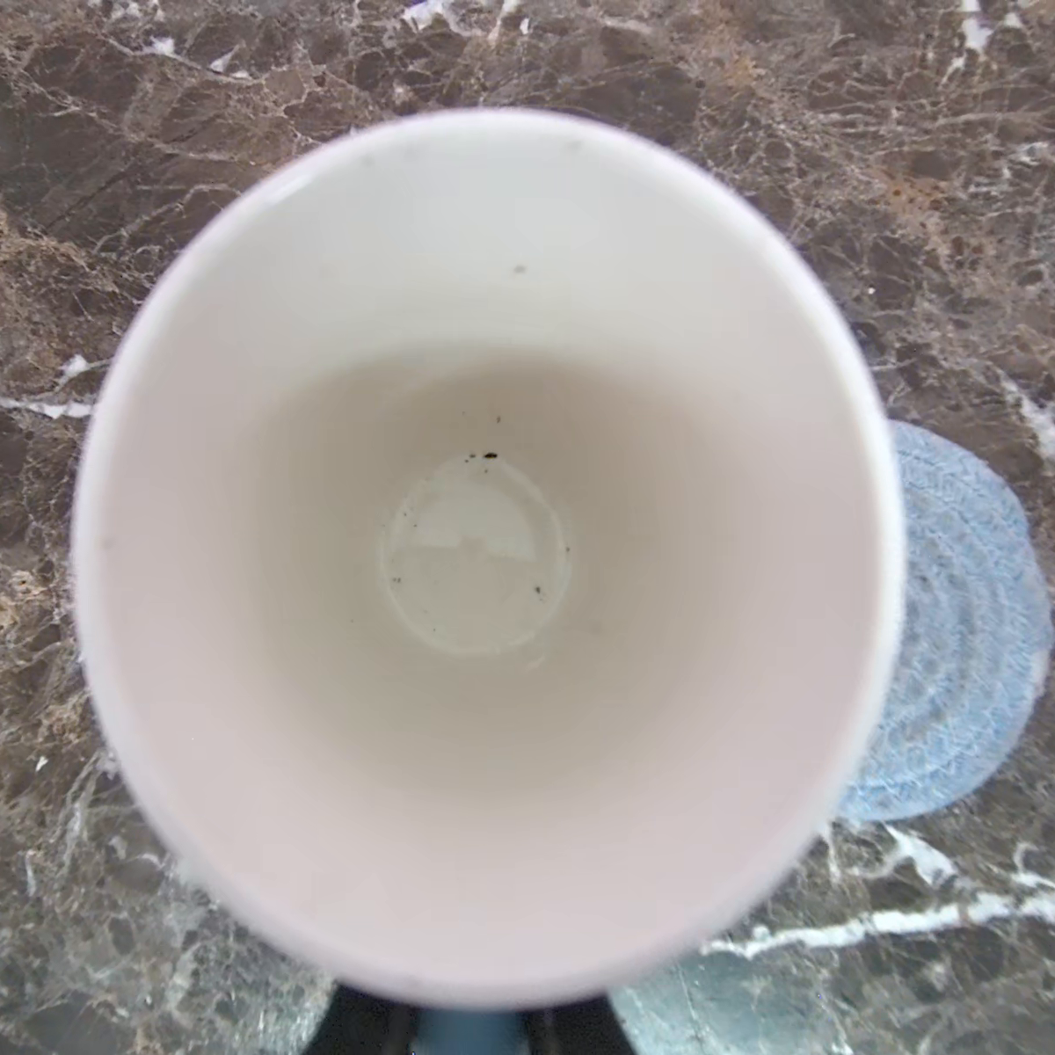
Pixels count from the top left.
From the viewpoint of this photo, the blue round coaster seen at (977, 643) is 16.8 cm away.
